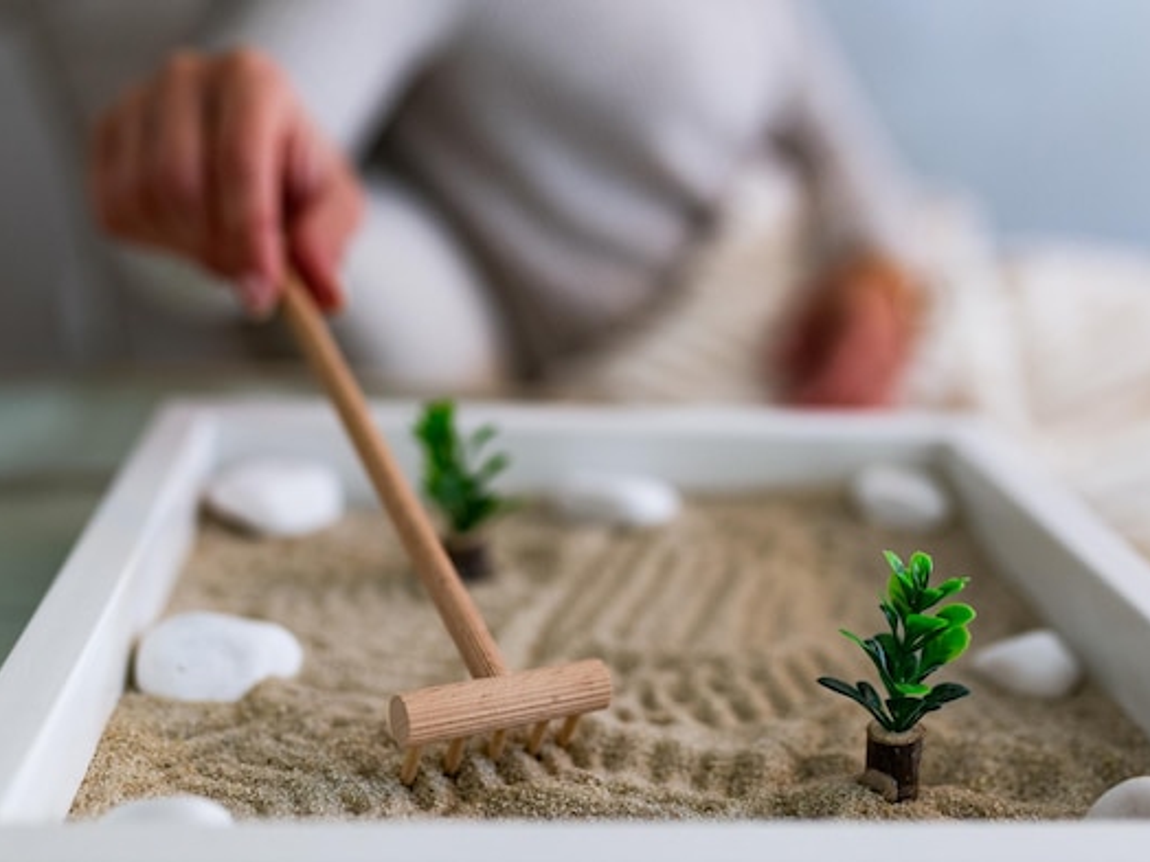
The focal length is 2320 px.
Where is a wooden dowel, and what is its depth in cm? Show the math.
Location: (391, 485)
Edge pixels: (286, 279), (492, 674)
Size in the image = sqrt((492 - 286)^2 + (674 - 279)^2) = 445 px
True size: about 11.5 cm
Distance from the camera = focal length * true size / size in the image = 2320 * 11.5 / 445 = 60.0 cm
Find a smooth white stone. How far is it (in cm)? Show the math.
Location: (213, 656)
Edge pixels: (134, 663), (303, 652)
Size in the image = sqrt((303 - 134)^2 + (663 - 652)^2) = 169 px
True size: about 4.2 cm
Distance from the camera = focal length * true size / size in the image = 2320 * 4.2 / 169 = 57.7 cm
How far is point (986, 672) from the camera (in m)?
0.599
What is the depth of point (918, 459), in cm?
73.5
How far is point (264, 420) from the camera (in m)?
0.719
